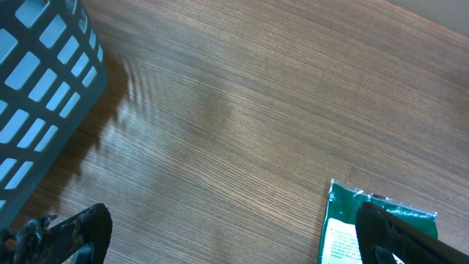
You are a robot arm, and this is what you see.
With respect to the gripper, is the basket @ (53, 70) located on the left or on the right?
left
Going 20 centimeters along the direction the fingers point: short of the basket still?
No.
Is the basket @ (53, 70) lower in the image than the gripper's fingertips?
No.
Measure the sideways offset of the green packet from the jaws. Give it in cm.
11.4 right
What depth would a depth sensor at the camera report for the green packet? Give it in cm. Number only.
25.6
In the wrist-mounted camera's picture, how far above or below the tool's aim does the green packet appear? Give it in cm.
15.7 down
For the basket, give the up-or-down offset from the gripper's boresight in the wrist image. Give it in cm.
3.5 up
